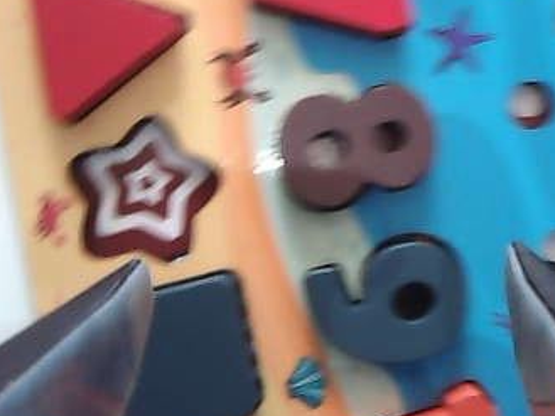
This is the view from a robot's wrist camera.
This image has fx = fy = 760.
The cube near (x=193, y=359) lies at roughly 18 centimeters from the camera.
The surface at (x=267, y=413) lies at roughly 19 centimeters from the camera.
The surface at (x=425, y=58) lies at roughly 20 centimeters from the camera.
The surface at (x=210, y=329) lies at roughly 18 centimeters from the camera.
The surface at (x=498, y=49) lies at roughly 20 centimeters from the camera.
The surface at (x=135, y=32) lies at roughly 18 centimeters from the camera.
